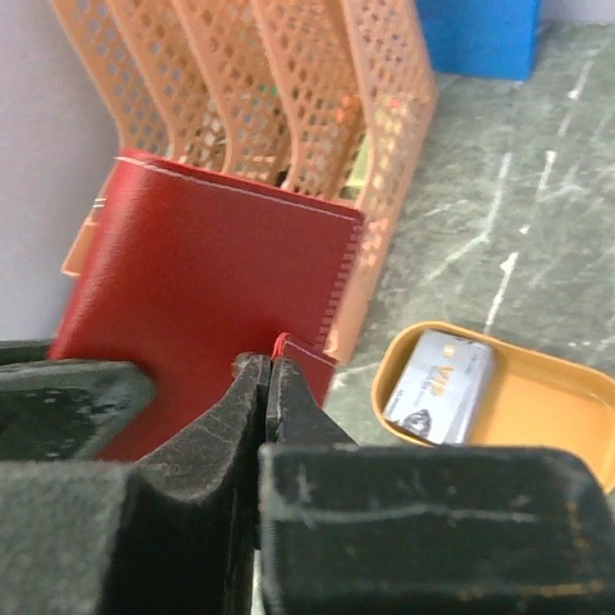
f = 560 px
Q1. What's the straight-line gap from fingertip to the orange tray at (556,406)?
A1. 369 mm

